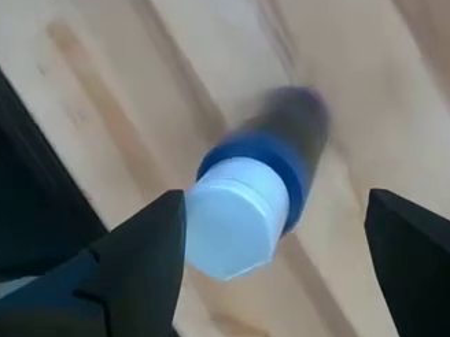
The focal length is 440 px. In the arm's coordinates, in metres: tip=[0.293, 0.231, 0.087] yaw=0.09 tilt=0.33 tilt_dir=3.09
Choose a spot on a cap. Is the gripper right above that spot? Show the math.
Cap: pixel (235, 215)
Where the gripper would land: (286, 196)
Offset right in the image ≈ -0.010 m
Offset up in the image ≈ -0.002 m
Image right, in the arm's axes = (cos(yaw), sin(yaw)) = (cos(0.09), sin(0.09)) = (0.996, 0.090)
Image up, in the arm's axes = (-sin(yaw), cos(yaw)) = (-0.090, 0.996)
Move = offset right · image right + offset up · image up = -0.010 · (0.996, 0.090) + (-0.002) · (-0.090, 0.996) = (-0.010, -0.003) m
New position = tip + move = (0.293, 0.231) + (-0.010, -0.003) = (0.283, 0.228) m
Length of the move = √((-0.010)² + (-0.003)²) = 0.010 m
Lined up (within 0.02 m)? 0.010 < 0.02, so yes
